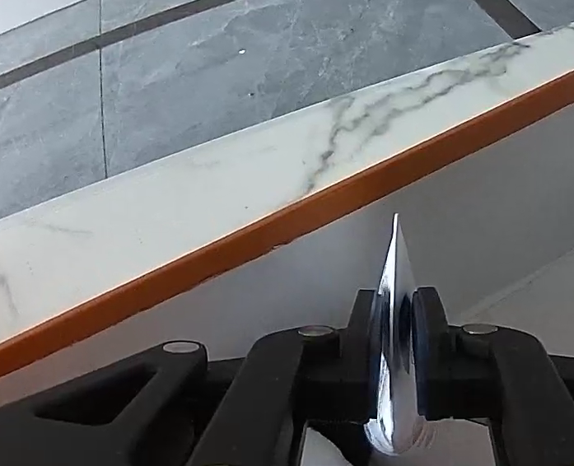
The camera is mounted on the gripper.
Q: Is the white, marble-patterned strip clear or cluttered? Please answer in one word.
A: Clear
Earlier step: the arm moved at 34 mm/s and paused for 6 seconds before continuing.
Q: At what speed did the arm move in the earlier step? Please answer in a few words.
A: 34 mm/s
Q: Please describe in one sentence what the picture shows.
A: A black gripper holds a shiny, silver-coloured object with a pointed tip, with a white marble-patterned strip, an orange-brown edge and grey tiles behind it.
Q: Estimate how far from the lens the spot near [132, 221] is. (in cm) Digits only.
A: 32.8
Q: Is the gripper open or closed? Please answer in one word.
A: Closed
